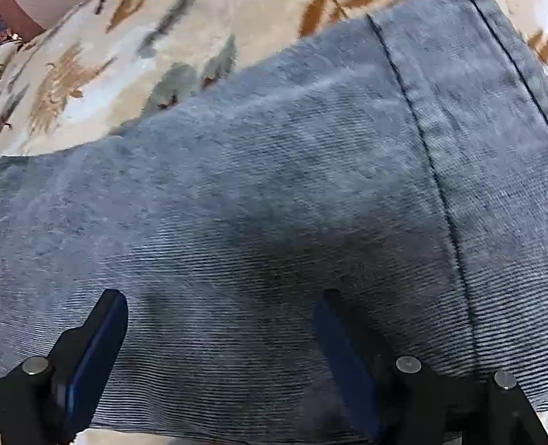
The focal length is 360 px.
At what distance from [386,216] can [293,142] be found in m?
0.050

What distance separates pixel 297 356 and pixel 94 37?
1.329 ft

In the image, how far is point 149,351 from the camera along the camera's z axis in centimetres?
13.5

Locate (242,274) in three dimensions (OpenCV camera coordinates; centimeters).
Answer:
(-1.1, 1.9, 13.2)

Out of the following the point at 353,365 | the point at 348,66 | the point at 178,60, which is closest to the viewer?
the point at 353,365

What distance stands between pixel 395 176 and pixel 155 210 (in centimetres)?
10.6

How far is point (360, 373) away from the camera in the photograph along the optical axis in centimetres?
7.8

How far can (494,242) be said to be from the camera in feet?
0.320

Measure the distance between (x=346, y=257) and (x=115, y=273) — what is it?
0.351ft

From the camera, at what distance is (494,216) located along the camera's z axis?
10.1 centimetres

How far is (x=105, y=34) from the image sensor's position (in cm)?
32.5

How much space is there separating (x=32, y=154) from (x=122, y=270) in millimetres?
227

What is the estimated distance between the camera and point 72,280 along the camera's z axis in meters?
0.168

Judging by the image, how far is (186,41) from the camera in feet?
0.777

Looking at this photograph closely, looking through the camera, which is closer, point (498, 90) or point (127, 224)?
point (498, 90)

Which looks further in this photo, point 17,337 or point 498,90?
point 17,337

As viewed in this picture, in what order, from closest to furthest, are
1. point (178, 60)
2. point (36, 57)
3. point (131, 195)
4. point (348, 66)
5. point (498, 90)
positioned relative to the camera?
point (498, 90)
point (348, 66)
point (131, 195)
point (178, 60)
point (36, 57)

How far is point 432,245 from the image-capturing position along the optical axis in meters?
0.107

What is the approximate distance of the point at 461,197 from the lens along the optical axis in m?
0.108

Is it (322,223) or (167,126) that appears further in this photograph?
(167,126)

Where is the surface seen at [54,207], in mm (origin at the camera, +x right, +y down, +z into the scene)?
(-139, -8, 196)

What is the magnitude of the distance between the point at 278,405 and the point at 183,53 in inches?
9.09

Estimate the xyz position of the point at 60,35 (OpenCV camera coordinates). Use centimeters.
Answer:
(-31.4, -28.5, 41.2)
